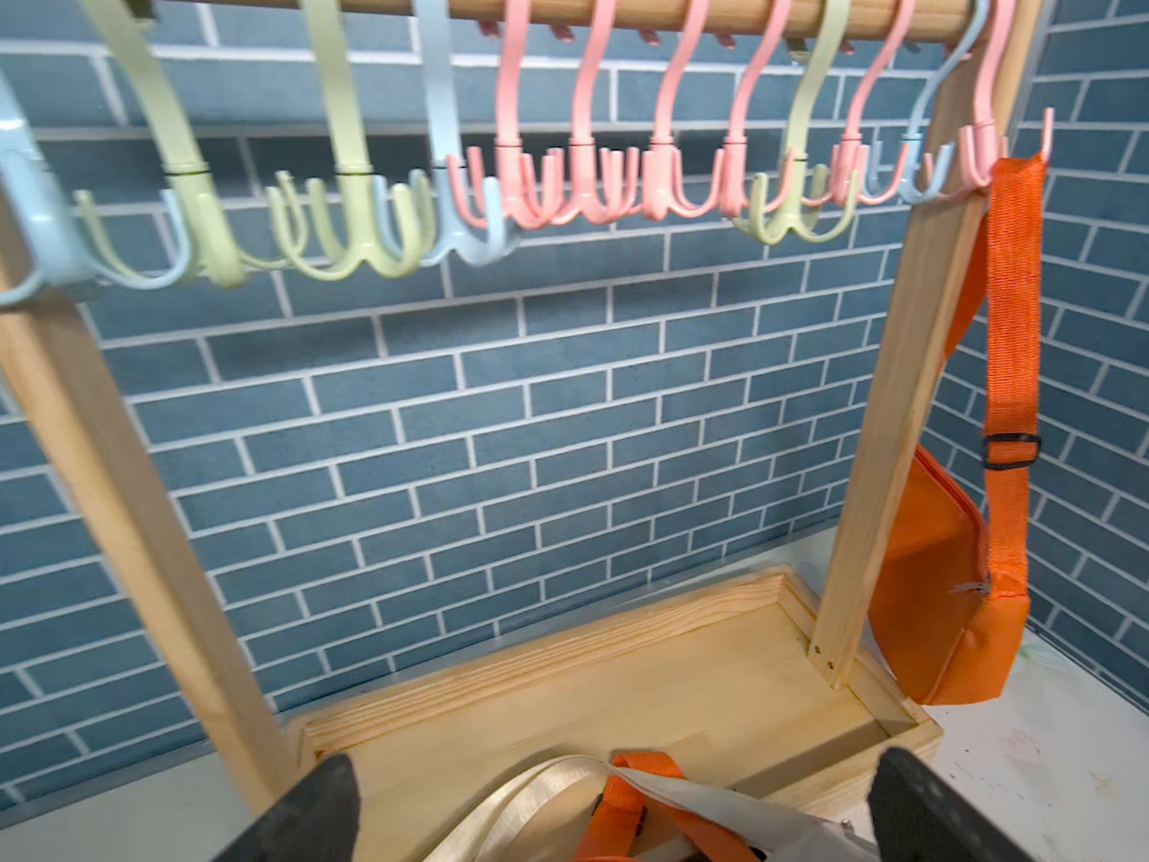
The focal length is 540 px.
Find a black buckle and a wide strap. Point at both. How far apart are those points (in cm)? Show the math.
Black buckle: at (993, 439), depth ≈ 32.9 cm
Wide strap: at (1014, 221), depth ≈ 29.8 cm
Offset across the image ≈ 11.2 cm
Depth offset = 32.9 - 29.8 = 3.1 cm
Straight-line distance = √(offset across the image² + depth offset²) = √(11.2² + 3.1²) = 11.6 cm
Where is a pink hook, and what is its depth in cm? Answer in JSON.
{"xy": [731, 174], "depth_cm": 29.6}
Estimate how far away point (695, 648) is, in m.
0.612
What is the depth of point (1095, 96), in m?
0.558
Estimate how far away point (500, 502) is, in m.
0.573
